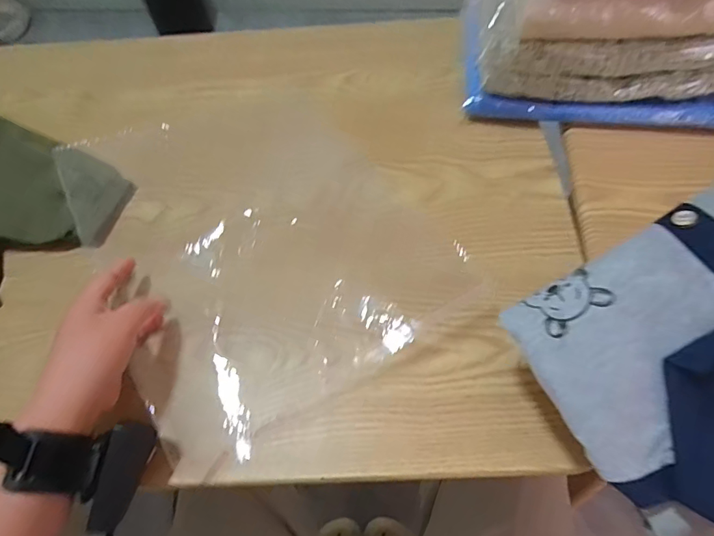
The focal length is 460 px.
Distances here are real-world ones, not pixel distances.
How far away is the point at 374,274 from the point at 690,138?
0.378m

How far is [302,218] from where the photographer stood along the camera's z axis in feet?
1.556

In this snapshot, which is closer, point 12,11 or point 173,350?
point 173,350

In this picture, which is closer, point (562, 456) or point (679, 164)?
point (562, 456)

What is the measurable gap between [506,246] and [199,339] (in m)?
0.300

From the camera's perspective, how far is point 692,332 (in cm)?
26.5

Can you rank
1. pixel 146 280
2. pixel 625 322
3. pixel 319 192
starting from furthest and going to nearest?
1. pixel 319 192
2. pixel 146 280
3. pixel 625 322

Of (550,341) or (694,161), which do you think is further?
(694,161)

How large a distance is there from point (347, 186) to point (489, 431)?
0.283 m

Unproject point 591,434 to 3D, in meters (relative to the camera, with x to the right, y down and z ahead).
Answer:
(0.144, 0.102, 0.283)

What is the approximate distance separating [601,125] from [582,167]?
0.260ft

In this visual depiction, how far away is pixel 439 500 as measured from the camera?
586 mm

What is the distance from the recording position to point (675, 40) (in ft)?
1.468

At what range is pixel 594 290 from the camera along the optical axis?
29.0cm

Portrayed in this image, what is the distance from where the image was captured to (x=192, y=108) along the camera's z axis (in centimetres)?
58.0

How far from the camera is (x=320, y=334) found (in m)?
0.408

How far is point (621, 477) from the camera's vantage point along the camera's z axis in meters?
0.278

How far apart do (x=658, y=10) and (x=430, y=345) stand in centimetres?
36.6

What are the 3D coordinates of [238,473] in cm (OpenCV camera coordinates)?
(-9.1, 15.8, 35.3)

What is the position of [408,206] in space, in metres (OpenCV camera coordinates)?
(0.053, -0.064, 0.479)

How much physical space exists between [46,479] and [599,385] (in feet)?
1.160

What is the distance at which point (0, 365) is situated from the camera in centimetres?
40.4

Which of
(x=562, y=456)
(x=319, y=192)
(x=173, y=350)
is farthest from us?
(x=319, y=192)
